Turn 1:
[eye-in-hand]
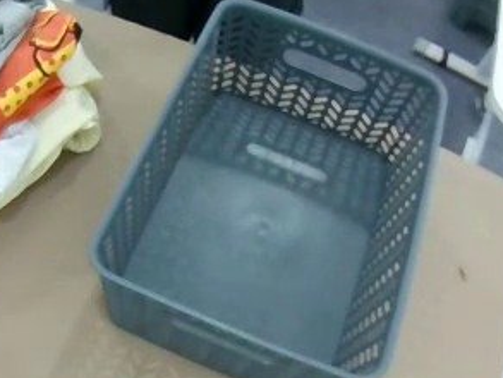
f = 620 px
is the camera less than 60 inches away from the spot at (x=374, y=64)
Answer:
yes
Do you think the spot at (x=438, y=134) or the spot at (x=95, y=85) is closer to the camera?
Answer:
the spot at (x=438, y=134)
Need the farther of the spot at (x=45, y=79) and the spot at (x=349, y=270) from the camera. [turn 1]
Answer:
the spot at (x=349, y=270)
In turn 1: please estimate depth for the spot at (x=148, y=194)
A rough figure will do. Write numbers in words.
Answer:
twenty-one inches
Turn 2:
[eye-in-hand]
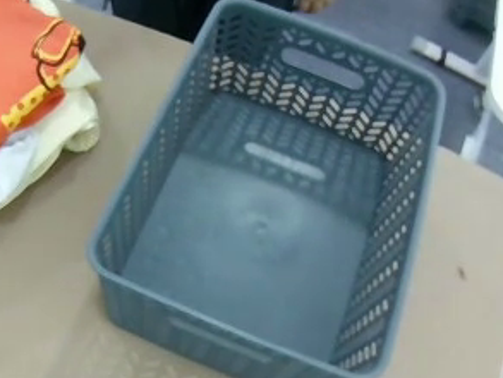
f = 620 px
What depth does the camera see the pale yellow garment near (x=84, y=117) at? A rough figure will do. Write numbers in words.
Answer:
twenty-two inches
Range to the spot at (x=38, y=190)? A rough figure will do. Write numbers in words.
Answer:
twenty-two inches
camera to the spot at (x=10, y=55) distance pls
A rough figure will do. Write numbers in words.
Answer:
twenty inches
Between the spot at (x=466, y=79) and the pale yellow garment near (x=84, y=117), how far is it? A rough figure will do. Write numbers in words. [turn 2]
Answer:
seventy-one inches
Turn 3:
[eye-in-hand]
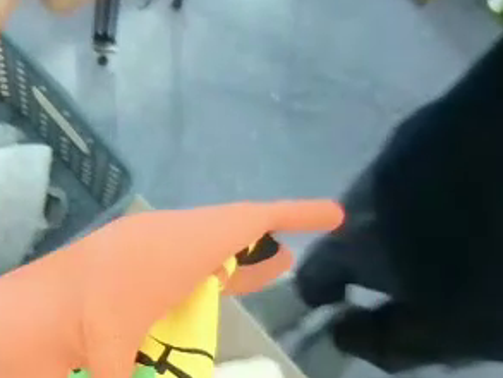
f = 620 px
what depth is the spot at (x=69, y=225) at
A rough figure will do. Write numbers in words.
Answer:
twenty-three inches
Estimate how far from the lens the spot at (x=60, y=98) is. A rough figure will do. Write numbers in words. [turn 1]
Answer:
twenty-one inches
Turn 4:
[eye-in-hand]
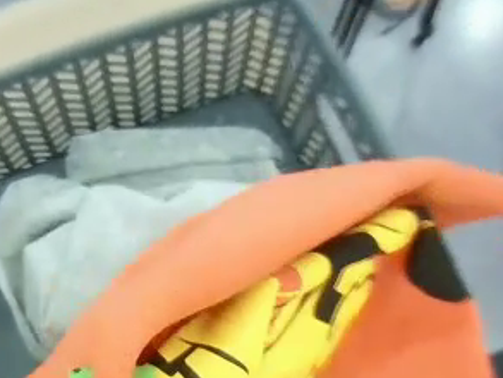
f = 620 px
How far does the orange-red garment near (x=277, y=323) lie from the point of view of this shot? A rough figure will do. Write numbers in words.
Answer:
seven inches
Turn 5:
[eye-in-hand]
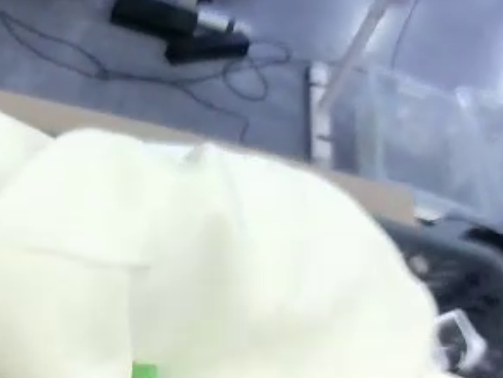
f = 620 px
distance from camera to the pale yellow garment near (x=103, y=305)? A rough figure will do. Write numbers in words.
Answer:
five inches
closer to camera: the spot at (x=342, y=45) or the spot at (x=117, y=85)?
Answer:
the spot at (x=117, y=85)
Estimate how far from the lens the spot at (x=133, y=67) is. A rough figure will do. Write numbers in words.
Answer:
seventy-three inches
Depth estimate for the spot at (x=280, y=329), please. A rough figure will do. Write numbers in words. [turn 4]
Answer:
seven inches
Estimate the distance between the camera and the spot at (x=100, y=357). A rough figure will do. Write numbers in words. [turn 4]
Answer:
five inches
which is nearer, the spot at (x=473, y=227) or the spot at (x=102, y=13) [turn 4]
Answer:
the spot at (x=102, y=13)
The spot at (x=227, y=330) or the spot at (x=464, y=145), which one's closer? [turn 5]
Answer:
the spot at (x=227, y=330)
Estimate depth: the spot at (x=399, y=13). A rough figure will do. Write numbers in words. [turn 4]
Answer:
sixty-six inches
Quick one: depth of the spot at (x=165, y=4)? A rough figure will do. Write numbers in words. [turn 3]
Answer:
seventy inches
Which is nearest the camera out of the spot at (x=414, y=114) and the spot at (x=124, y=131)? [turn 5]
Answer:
the spot at (x=124, y=131)
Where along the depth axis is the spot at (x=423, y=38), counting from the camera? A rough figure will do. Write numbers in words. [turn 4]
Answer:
sixty-two inches
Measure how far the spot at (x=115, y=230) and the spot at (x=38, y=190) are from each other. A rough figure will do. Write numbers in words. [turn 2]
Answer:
six inches
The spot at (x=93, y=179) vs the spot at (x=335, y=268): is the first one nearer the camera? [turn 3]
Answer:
yes
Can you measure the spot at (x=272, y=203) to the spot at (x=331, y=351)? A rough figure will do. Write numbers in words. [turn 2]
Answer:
six inches
